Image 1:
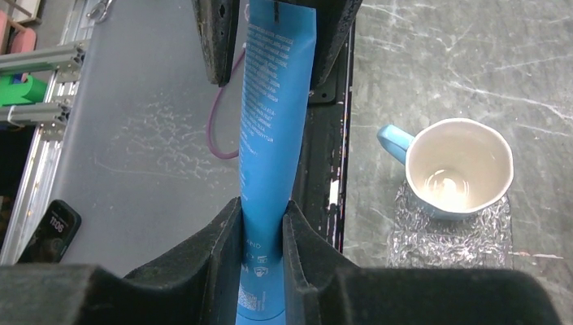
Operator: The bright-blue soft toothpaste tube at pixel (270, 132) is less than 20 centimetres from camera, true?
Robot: Yes.
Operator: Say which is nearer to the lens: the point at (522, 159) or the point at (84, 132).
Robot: Of the point at (522, 159) and the point at (84, 132), the camera is closer to the point at (522, 159).
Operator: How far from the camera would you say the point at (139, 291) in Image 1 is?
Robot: The camera is separated from the point at (139, 291) in Image 1 by 4.2 centimetres.
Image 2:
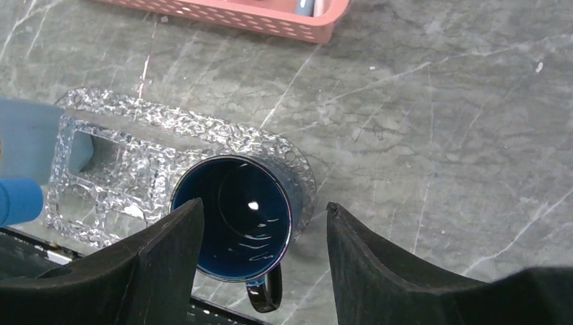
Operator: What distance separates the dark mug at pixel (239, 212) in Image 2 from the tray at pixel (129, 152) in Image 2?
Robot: The estimated distance from the tray at pixel (129, 152) in Image 2 to the dark mug at pixel (239, 212) in Image 2 is 13.1 centimetres.
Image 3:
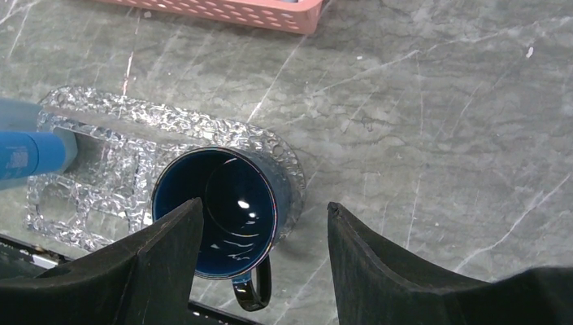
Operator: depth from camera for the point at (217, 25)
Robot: The point at (217, 25) is at a depth of 31.8 centimetres.
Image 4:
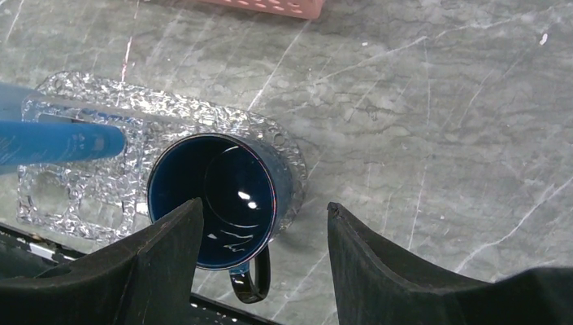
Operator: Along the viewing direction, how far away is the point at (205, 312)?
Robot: Seen from the camera, the point at (205, 312) lies at a depth of 32.6 centimetres.
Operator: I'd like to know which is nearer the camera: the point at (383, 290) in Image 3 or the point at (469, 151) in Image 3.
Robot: Measured from the camera, the closer of the point at (383, 290) in Image 3 and the point at (469, 151) in Image 3 is the point at (383, 290) in Image 3.
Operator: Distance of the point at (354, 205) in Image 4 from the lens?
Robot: Relative to the camera, the point at (354, 205) in Image 4 sits at a depth of 29.7 centimetres.
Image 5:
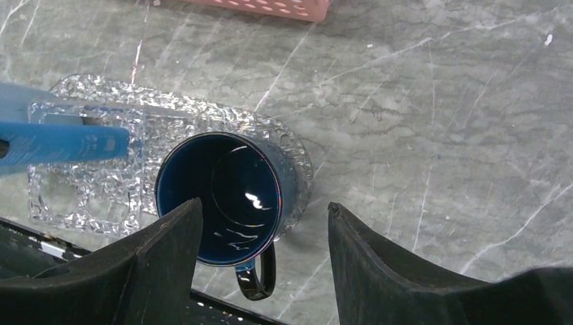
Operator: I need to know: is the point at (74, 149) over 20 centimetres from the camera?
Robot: Yes.
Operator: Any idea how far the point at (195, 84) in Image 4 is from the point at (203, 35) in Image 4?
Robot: The distance from the point at (195, 84) in Image 4 to the point at (203, 35) in Image 4 is 4.4 centimetres.
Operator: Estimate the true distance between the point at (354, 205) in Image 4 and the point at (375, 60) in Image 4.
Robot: The distance from the point at (354, 205) in Image 4 to the point at (375, 60) in Image 4 is 12.0 centimetres.
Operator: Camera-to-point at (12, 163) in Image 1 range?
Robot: Seen from the camera, the point at (12, 163) in Image 1 lies at a depth of 82.8 centimetres.
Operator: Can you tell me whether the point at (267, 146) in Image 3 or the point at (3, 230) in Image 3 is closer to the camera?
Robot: The nearer to the camera, of the point at (267, 146) in Image 3 and the point at (3, 230) in Image 3, is the point at (267, 146) in Image 3.
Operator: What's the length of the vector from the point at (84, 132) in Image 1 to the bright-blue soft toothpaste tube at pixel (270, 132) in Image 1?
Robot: The point at (84, 132) in Image 1 and the bright-blue soft toothpaste tube at pixel (270, 132) in Image 1 sit about 61.3 centimetres from each other.
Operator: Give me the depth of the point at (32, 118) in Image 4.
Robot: The camera is separated from the point at (32, 118) in Image 4 by 27.0 centimetres.
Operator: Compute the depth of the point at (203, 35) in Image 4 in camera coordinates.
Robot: The depth at the point at (203, 35) in Image 4 is 31.2 centimetres.
